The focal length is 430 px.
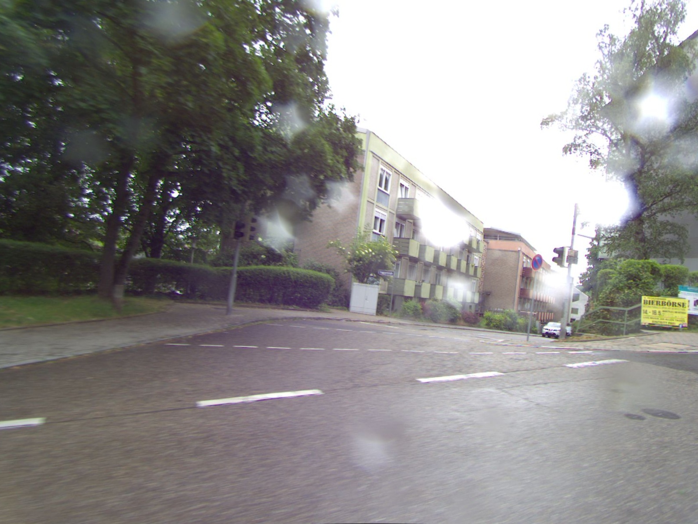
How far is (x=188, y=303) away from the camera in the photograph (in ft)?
45.8

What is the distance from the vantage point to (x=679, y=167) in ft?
58.1

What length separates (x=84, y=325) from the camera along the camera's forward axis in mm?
9366

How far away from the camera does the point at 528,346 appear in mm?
9413

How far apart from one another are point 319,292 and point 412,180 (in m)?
16.3

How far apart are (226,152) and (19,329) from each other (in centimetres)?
509

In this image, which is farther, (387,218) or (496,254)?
(496,254)

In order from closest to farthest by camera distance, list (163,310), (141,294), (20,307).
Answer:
(20,307), (163,310), (141,294)

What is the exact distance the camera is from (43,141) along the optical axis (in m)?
19.0

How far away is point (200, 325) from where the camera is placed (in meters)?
11.1

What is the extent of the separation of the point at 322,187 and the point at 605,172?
14342 millimetres

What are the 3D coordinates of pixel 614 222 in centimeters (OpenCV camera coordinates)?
(1340, -191, 2096)

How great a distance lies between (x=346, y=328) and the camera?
12.6 m

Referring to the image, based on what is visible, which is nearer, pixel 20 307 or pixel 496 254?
pixel 20 307

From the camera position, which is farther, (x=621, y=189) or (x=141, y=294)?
(x=621, y=189)

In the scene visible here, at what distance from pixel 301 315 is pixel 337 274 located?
910 centimetres

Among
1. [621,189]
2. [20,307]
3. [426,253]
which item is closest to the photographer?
[20,307]

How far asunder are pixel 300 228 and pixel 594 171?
17.4m

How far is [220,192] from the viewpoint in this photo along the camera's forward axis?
10.4 meters

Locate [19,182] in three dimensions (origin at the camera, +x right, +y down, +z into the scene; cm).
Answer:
(-1306, -305, 1796)

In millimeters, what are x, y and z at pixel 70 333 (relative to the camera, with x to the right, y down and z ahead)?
(-5374, 1336, 8646)

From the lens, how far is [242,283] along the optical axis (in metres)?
17.5

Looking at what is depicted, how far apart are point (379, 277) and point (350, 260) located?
5812 millimetres
